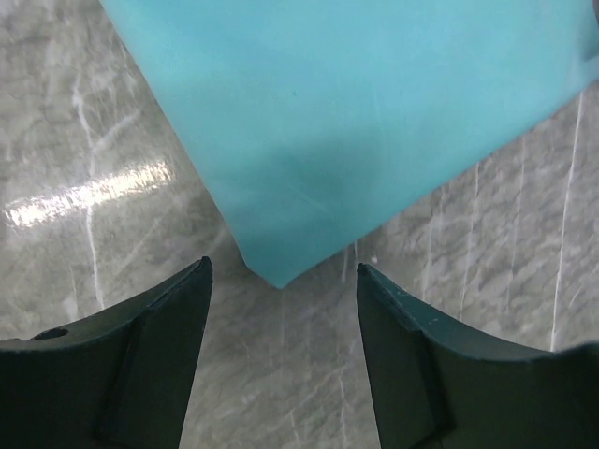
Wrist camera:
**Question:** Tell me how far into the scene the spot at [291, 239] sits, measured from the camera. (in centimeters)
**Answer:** 18.9 cm.

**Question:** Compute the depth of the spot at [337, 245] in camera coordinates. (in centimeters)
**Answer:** 19.6 cm.

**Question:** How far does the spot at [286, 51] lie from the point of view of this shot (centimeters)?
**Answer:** 16.7 cm.

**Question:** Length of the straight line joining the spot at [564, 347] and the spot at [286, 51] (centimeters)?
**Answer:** 26.9 cm.

